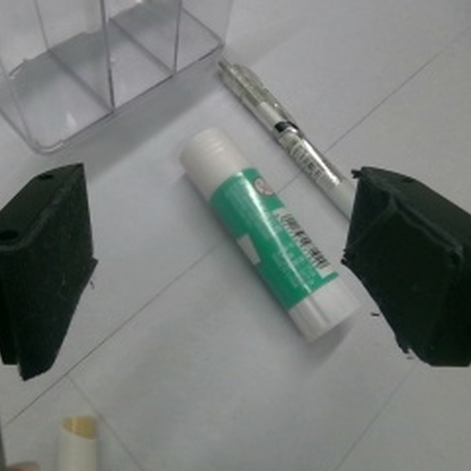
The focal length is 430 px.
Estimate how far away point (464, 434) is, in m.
0.162
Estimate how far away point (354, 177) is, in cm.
21.0
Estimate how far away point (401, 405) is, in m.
0.164
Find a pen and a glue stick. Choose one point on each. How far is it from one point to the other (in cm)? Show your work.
Pen: at (242, 83), depth ≈ 22.6 cm
Glue stick: at (301, 277), depth ≈ 16.0 cm
Difference in the image plane ≈ 9.8 cm
Depth difference = 22.6 - 16.0 = 6.6 cm
Straight-line distance = √(difference in the image plane² + depth difference²) = √(9.8² + 6.6²) = 11.8 cm
